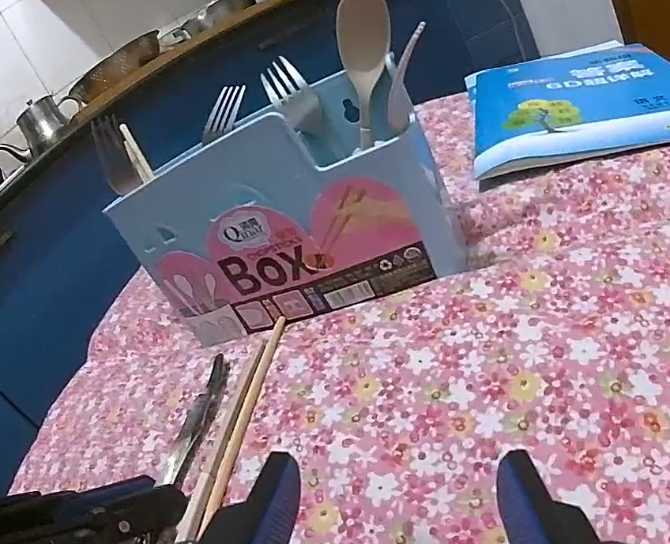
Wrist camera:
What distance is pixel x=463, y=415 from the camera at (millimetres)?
167 mm
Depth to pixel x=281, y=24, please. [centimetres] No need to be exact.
82 cm
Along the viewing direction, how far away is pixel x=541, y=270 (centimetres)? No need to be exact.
21 cm
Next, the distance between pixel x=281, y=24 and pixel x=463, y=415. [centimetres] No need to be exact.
84 cm
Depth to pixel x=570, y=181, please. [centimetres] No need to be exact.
26 cm
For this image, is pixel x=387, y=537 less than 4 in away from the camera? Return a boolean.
False
